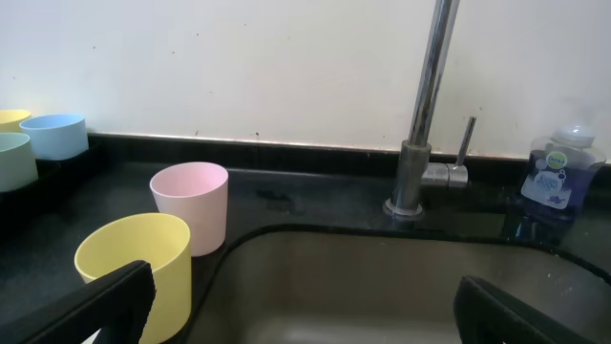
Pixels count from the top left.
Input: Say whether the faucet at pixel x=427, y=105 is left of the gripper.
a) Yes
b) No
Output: b)
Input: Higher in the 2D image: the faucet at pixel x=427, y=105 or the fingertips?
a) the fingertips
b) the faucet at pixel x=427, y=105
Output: b)
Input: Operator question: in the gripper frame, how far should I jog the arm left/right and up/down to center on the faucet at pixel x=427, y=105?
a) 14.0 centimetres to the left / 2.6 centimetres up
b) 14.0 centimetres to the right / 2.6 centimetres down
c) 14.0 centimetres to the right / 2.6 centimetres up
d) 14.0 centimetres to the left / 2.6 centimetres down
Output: b)
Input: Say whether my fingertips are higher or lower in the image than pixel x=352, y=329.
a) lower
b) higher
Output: b)
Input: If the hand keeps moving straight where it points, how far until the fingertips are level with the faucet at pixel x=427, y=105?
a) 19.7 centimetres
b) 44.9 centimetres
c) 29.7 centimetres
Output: c)
